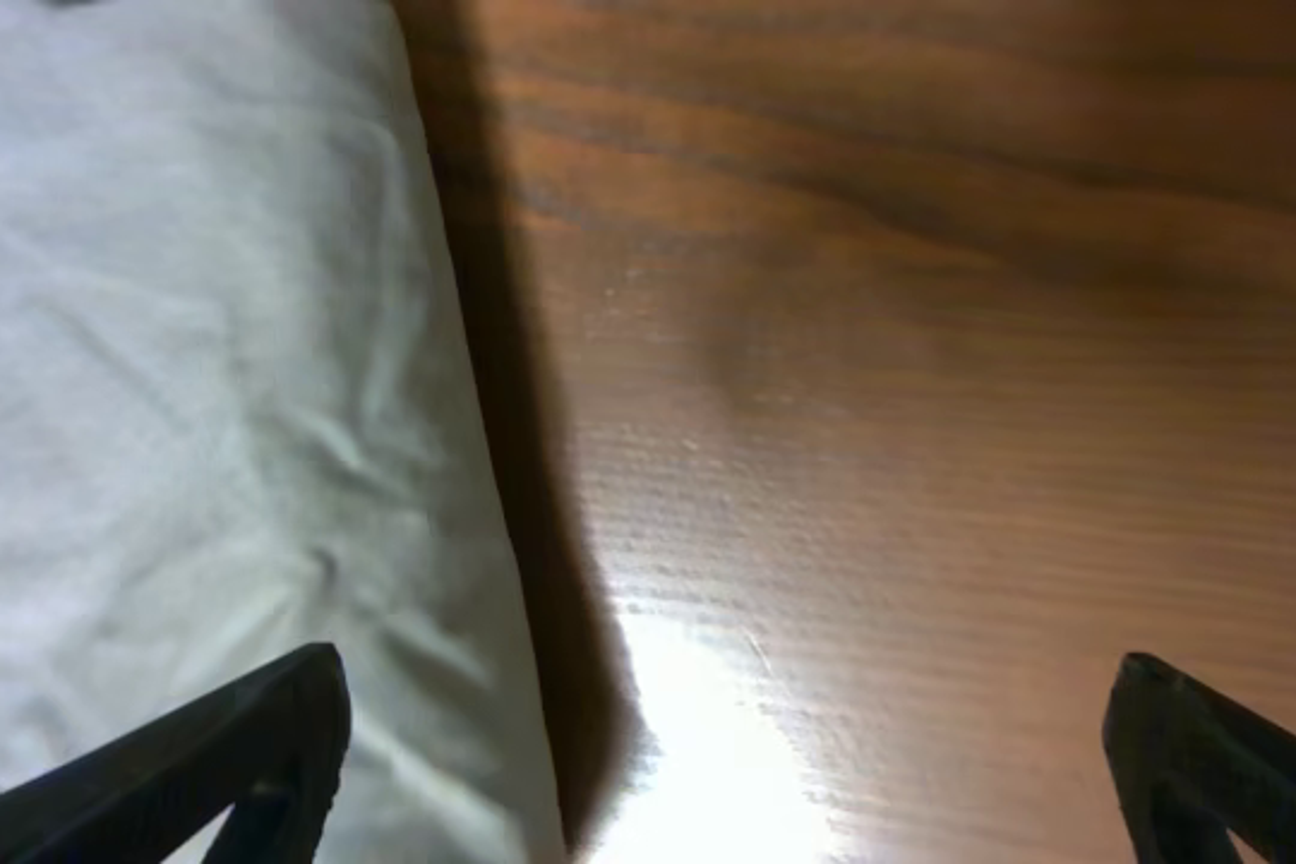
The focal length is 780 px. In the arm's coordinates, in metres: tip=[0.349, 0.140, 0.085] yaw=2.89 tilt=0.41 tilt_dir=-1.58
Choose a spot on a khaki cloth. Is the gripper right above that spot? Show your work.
Khaki cloth: at (183, 361)
Where the gripper would land: (769, 561)
Error right in the image ≈ -0.144 m
Error up in the image ≈ 0.048 m
Image right, in the arm's axes = (cos(yaw), sin(yaw)) = (cos(2.89), sin(2.89)) = (-0.969, 0.249)
Image up, in the arm's axes = (-sin(yaw), cos(yaw)) = (-0.249, -0.969)
Move = error right × image right + error up × image up = -0.144 × (-0.969, 0.249) + 0.048 × (-0.249, -0.969) = (0.128, -0.082) m
Goal = tip + move = (0.349, 0.140) + (0.128, -0.082) = (0.477, 0.058) m
Distance to move = √(0.128² + (-0.082)²) = 0.152 m
Lined up (within 0.02 m)? 0.152 ≥ 0.02, so no
